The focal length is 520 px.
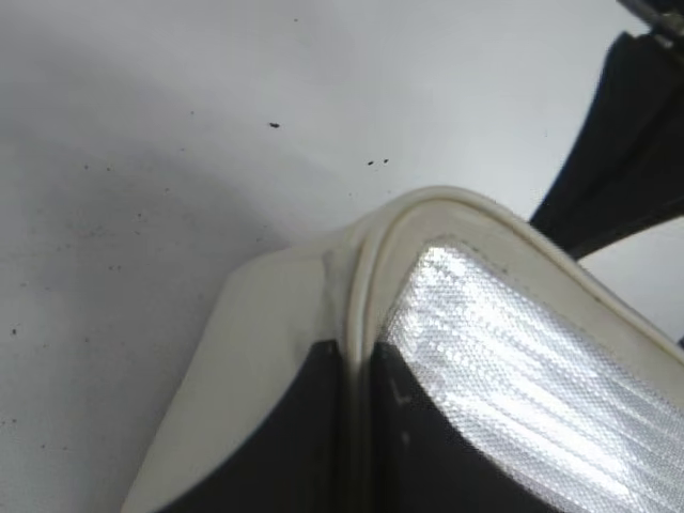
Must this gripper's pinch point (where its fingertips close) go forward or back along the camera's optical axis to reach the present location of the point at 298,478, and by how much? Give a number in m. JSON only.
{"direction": "back", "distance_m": 0.051}

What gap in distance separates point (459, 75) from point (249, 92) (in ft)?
0.401

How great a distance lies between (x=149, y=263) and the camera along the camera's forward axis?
235 millimetres

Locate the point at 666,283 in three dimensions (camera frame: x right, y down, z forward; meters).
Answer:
(0.206, 0.028, 0.337)

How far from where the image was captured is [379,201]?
0.906ft

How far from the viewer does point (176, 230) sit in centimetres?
24.1

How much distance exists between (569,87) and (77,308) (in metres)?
0.300

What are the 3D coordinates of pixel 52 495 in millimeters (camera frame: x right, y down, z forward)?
(-116, 103, 212)

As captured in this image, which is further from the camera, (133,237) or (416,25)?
(416,25)

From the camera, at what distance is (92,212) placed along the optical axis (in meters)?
0.231

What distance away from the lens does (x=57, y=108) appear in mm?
231

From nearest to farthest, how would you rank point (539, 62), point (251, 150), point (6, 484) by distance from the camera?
1. point (6, 484)
2. point (251, 150)
3. point (539, 62)

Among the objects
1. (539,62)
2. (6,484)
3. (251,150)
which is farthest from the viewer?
(539,62)

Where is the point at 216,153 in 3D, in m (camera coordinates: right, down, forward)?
(-0.060, -0.041, 0.252)

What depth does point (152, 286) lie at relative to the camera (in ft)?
0.770

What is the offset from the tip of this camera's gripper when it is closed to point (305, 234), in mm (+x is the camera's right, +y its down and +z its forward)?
(-21, -38, 141)

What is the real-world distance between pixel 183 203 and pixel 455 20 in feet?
0.617

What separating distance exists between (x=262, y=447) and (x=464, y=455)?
0.029 m

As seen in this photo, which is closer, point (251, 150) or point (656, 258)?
point (251, 150)

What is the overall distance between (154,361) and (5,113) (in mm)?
123

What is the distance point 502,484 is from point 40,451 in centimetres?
21.0

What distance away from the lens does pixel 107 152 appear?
0.773 ft

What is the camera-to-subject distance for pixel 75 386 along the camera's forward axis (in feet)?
0.722

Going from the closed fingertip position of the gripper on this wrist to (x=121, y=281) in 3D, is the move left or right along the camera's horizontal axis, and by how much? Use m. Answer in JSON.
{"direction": "left", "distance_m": 0.099}

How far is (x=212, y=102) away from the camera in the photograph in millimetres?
254

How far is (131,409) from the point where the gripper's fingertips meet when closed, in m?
0.145

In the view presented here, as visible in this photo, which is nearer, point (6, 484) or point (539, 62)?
point (6, 484)
